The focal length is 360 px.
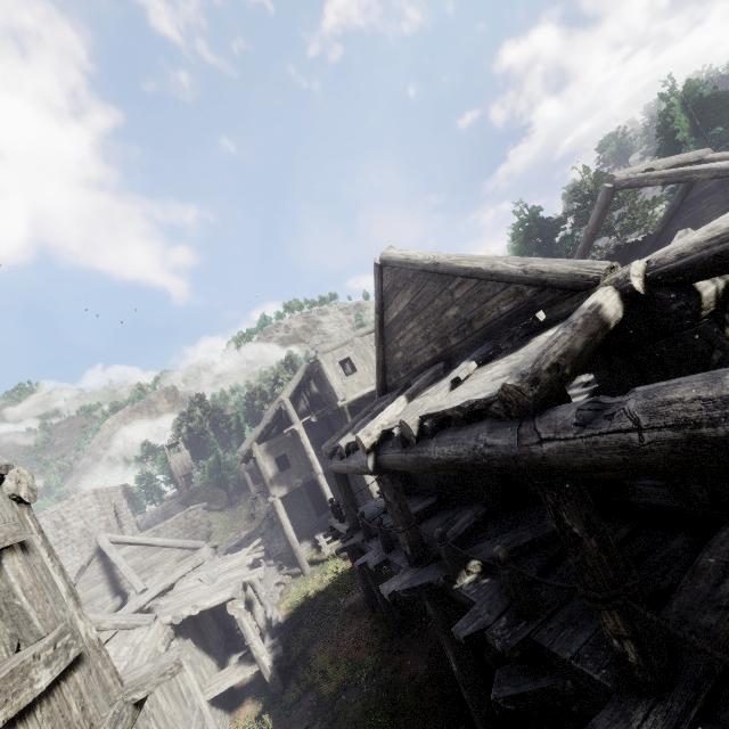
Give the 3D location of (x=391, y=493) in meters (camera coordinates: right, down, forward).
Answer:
(0.51, 2.47, 6.97)

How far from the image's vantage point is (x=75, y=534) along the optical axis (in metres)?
25.1

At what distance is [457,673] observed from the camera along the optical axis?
6.57m

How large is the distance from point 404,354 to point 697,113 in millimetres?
29926

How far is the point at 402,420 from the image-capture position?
5.57 m

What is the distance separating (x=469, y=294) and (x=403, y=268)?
1.98 meters

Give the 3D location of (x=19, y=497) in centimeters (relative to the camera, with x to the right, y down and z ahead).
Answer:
(-376, 145, 397)

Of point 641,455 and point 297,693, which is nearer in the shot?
point 641,455

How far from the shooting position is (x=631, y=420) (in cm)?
240

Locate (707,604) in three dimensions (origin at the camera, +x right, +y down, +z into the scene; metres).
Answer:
(3.10, 2.16, 3.29)

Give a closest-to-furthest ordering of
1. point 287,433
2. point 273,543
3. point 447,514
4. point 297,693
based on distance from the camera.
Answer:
point 447,514 < point 297,693 < point 287,433 < point 273,543

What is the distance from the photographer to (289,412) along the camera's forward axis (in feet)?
65.1

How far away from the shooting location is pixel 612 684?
10.5 feet

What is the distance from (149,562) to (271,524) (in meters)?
11.6

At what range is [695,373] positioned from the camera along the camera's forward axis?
381cm

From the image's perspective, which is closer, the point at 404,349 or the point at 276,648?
the point at 404,349

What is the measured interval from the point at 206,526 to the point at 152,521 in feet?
138

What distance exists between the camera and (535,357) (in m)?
3.74

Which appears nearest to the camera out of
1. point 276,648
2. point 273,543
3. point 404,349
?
point 404,349

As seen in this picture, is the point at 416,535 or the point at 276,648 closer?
the point at 416,535

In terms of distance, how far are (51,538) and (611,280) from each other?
34.1 m

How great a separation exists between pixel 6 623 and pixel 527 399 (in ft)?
17.0

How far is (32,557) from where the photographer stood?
378cm
